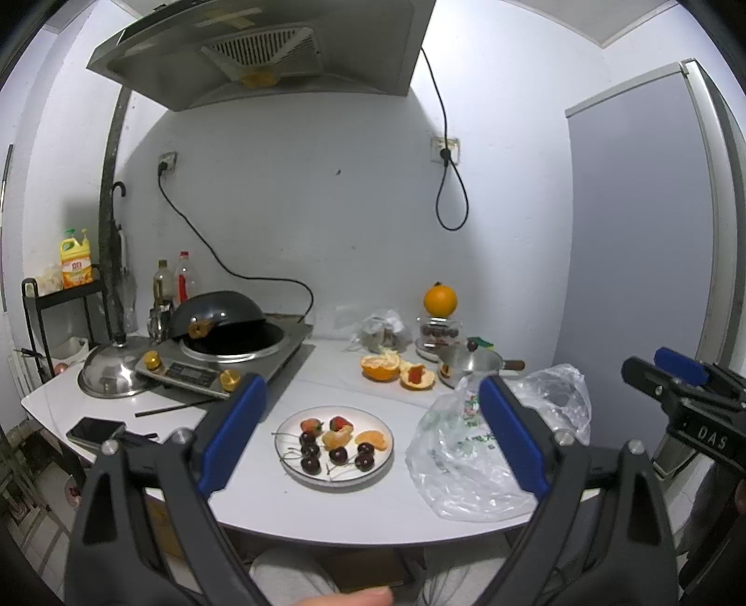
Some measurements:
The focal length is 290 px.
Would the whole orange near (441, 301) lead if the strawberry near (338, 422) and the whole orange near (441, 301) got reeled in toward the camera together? No
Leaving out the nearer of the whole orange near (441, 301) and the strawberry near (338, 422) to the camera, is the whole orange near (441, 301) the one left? Yes
